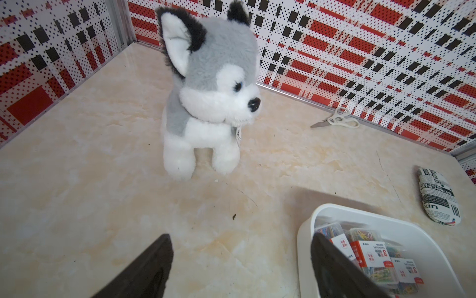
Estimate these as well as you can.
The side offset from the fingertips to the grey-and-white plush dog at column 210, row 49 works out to 28 mm left.
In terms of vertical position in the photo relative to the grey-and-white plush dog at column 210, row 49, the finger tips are further down.
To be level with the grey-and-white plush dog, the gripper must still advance 118 mm.
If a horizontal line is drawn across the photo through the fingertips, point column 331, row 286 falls below it.
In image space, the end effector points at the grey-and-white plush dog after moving up.
